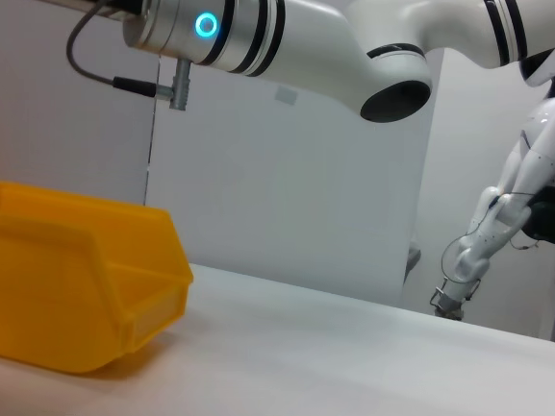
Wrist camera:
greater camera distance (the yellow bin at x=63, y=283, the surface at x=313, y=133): surface at x=313, y=133
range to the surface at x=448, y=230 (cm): 231.2
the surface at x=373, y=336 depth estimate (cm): 64.0
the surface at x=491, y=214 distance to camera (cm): 187.2
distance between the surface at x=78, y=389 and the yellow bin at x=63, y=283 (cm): 7.8
